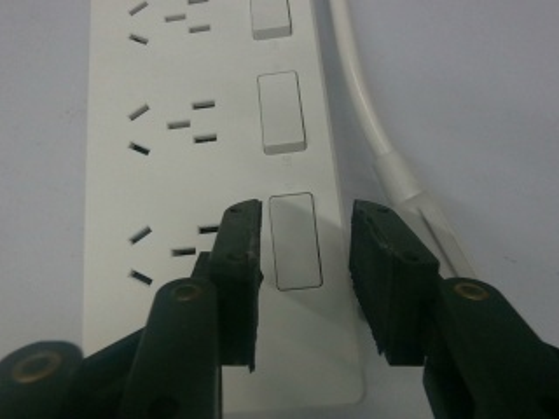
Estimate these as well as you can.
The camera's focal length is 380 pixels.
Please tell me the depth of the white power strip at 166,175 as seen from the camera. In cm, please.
12.6 centimeters.
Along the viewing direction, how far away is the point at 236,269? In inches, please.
2.7 inches.
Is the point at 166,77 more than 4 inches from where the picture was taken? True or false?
True.
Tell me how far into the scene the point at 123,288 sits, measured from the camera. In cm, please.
10.8 centimeters.
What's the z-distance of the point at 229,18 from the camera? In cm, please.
13.8 centimeters.
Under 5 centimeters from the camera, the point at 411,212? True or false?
False.
